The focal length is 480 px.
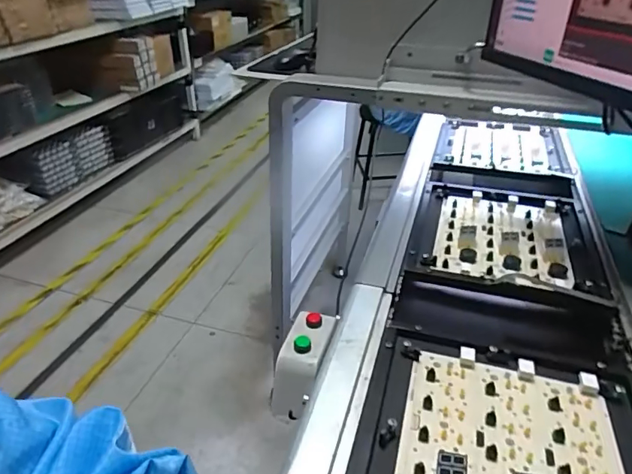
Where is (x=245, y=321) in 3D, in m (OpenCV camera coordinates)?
(-0.240, 0.284, 1.603)

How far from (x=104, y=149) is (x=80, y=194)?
30.1 cm

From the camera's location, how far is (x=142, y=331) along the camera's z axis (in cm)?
158.9

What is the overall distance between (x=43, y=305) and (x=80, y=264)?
268mm

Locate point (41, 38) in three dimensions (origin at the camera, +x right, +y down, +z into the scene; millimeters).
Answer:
(-1076, -778, 1801)

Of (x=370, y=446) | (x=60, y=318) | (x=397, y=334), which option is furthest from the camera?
(x=60, y=318)

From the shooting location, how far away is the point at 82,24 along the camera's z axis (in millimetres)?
1935

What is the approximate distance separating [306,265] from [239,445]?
0.507m

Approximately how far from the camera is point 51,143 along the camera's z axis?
2.087 meters

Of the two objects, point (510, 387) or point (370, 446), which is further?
point (510, 387)

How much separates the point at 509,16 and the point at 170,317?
137.1 cm

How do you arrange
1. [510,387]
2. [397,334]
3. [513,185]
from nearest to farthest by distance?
[510,387], [397,334], [513,185]

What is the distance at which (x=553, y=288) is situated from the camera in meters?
0.583

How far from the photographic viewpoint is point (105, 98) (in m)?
2.320

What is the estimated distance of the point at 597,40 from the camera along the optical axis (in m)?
0.510

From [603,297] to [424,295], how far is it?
250mm

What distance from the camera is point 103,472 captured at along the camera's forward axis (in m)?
0.289

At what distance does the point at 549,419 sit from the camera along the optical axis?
1.407 feet

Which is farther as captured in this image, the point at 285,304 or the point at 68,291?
the point at 68,291

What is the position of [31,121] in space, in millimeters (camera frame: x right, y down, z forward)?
(-1173, -477, 1895)

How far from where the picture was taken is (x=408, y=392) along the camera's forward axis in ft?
1.472

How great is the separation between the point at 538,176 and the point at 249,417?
3.124 feet

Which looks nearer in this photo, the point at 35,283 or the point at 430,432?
the point at 430,432
